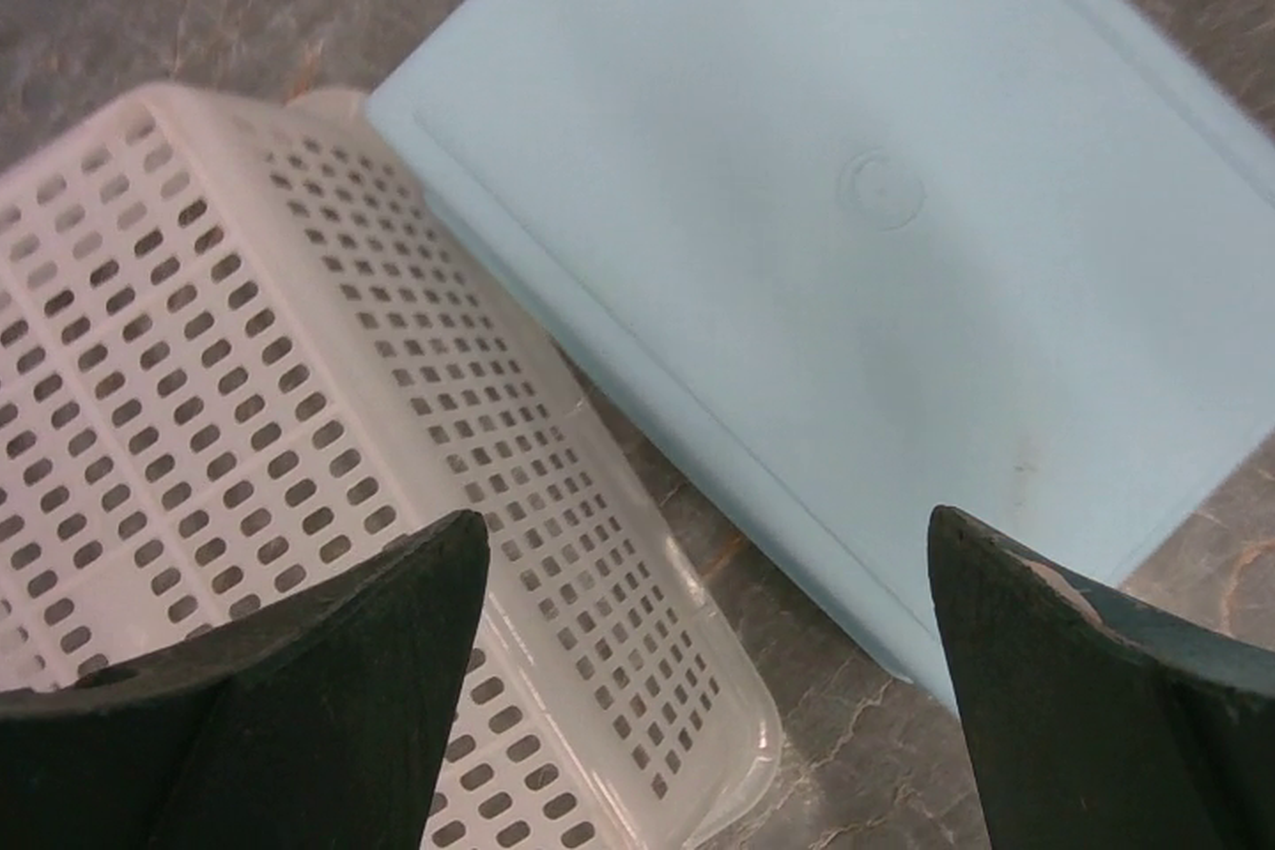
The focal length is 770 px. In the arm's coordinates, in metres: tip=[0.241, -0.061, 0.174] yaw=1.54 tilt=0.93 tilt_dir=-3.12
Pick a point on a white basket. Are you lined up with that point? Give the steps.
White basket: at (255, 381)
Where the gripper would land if lowered straight down: (724, 502)
Offset right in the image ≈ -0.131 m
Offset up in the image ≈ 0.035 m
Image right, in the arm's axes = (cos(yaw), sin(yaw)) = (cos(1.54), sin(1.54)) = (0.031, 1.000)
Image up, in the arm's axes = (-sin(yaw), cos(yaw)) = (-1.000, 0.031)
Move = offset right × image right + offset up × image up = -0.131 × (0.031, 1.000) + 0.035 × (-1.000, 0.031) = (-0.039, -0.130) m
Target = tip + move = (0.241, -0.061) + (-0.039, -0.130) = (0.202, -0.191) m
Distance to move = √((-0.039)² + (-0.130)²) = 0.136 m
Lined up (within 0.02 m)? 0.136 ≥ 0.02, so no
